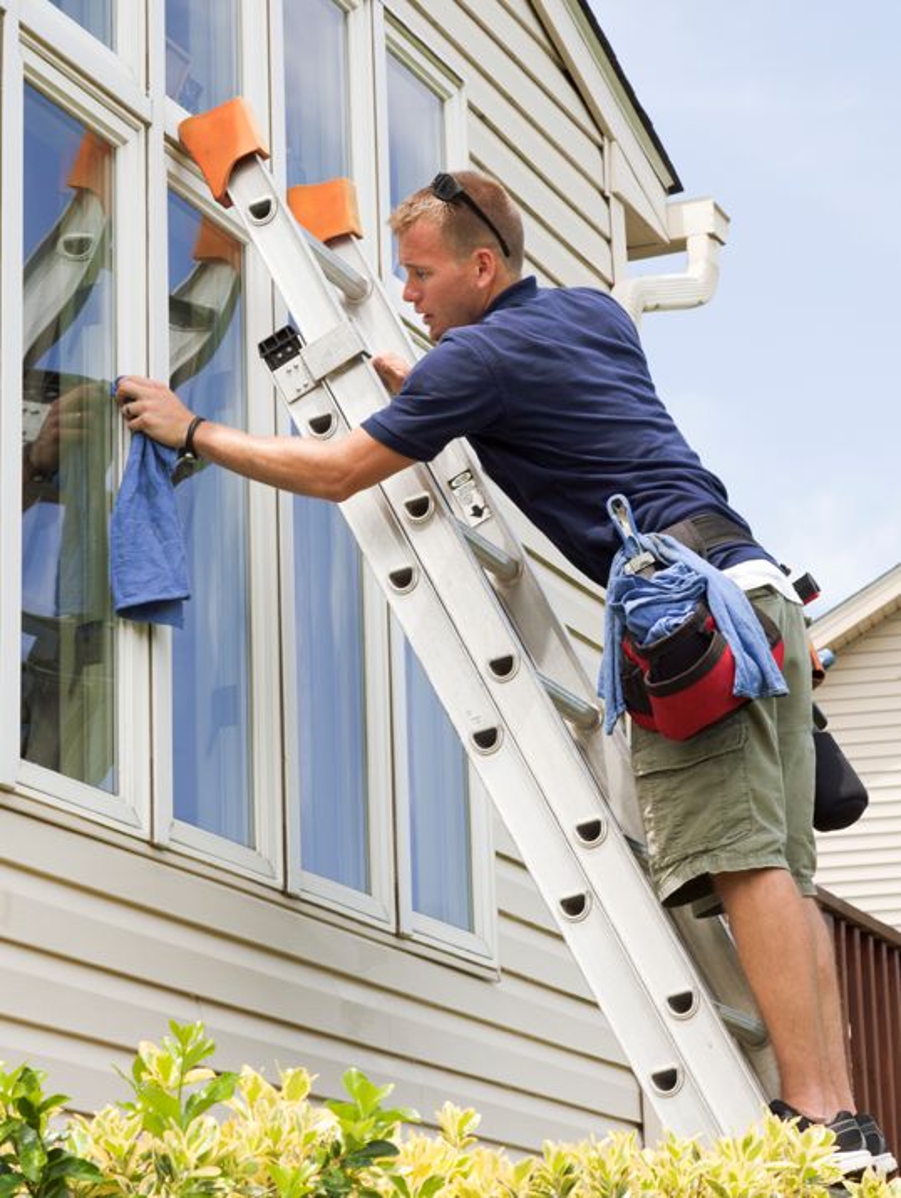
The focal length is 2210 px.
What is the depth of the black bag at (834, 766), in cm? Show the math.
Opposite edges: (818, 706), (818, 832)
Real span ≈ 26.0 cm
Apparent span = 832 - 706 = 126 px
Depth = focal length · real span / apparent span = 2210 · 26.0 / 126 = 456.0 cm
